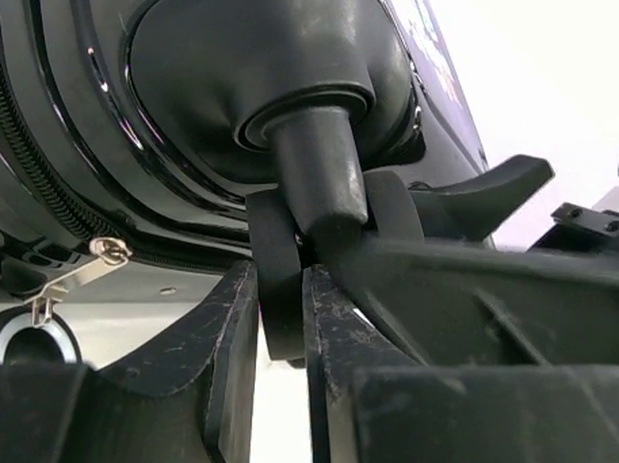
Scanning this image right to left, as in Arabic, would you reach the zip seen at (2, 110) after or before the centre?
after

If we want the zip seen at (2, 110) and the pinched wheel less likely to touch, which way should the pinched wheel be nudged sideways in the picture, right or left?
right

